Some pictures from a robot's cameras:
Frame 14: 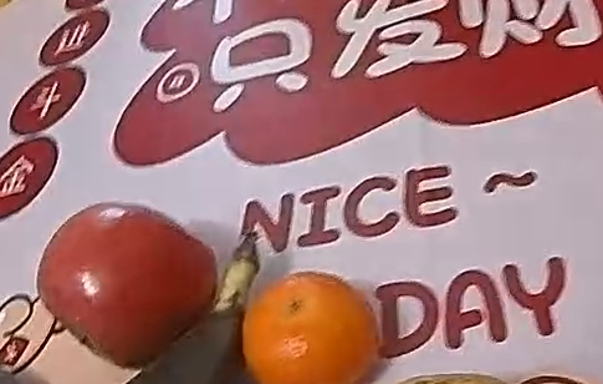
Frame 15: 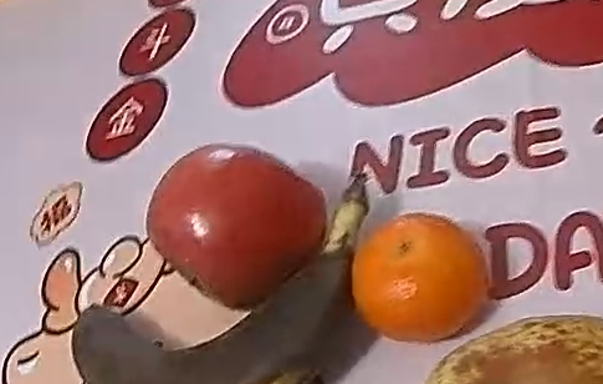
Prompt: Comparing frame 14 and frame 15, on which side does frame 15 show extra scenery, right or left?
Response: left

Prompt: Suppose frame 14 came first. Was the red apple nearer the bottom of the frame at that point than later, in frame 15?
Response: yes

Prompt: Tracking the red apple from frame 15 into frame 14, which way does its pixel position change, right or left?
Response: left

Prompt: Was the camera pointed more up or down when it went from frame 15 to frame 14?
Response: up

